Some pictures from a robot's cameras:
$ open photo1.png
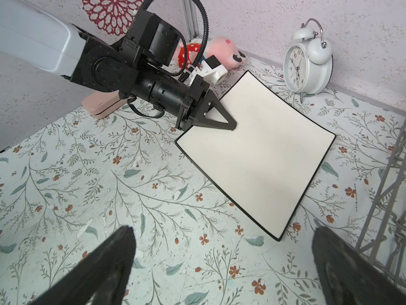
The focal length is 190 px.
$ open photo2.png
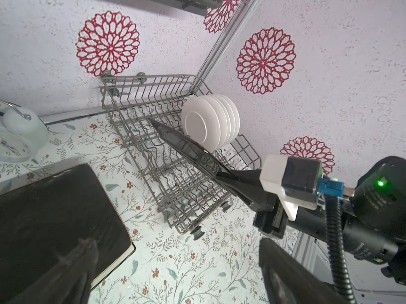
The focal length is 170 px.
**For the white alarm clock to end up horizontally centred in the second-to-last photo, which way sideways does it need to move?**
left

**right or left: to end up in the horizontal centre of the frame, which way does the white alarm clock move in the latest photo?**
right

